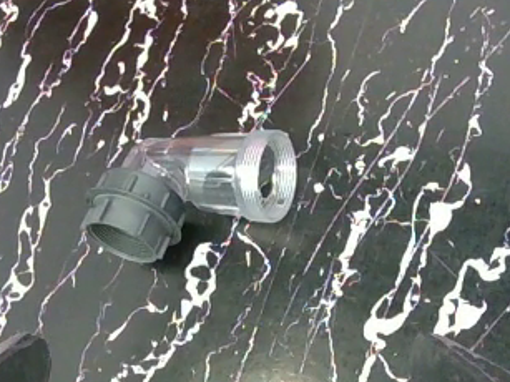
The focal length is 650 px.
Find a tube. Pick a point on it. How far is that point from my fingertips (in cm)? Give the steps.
Where the fingertips would meet: at (223, 346), depth ≈ 14.9 cm
Tube: at (228, 173), depth ≈ 39.5 cm
Forward = object depth − fingertip depth = 39.5 − 14.9 = 24.6 cm
Right of the fingertips ≈ 0.0 cm
Down from the fingertips ≈ -7.2 cm
Straight-line distance = √(forward² + right² + down²) = √(24.6² + 0.0² + (-7.2)²) = 25.6 cm
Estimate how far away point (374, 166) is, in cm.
41.2
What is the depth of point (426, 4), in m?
0.429
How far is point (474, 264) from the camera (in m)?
0.370
